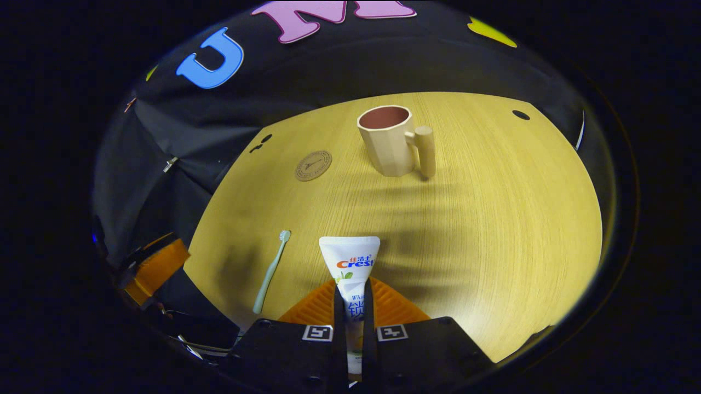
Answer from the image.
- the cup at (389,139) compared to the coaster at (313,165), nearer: the cup
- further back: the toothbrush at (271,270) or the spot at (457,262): the toothbrush at (271,270)
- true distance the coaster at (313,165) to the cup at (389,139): 20.9 cm
